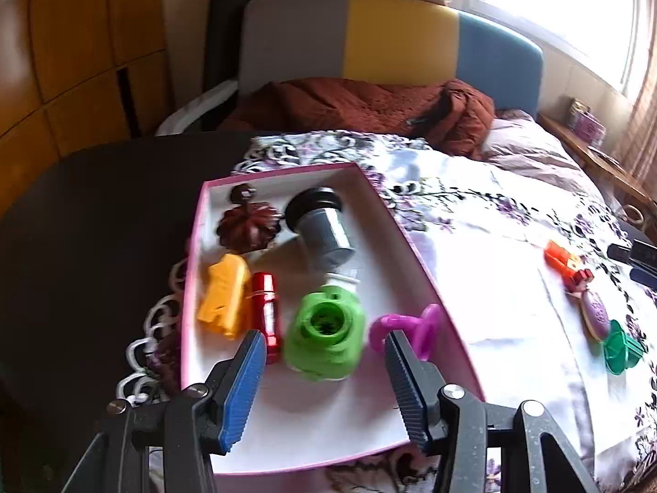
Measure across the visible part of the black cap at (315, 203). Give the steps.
Real span ~ 5.2 cm
Edges: (284, 217), (337, 194)
Span in pixels = sqrt((337 - 284)**2 + (217 - 194)**2) = 58 px
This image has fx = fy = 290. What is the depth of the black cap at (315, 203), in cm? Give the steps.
Depth = focal length * real span / span in pixels = 290 * 5.2 / 58 = 26.0 cm
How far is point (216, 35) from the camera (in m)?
0.80
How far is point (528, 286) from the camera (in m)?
0.26
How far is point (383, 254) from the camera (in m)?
0.27
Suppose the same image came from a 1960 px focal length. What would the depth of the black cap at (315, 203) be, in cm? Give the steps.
Depth = focal length * real span / span in pixels = 1960 * 5.2 / 58 = 175.7 cm
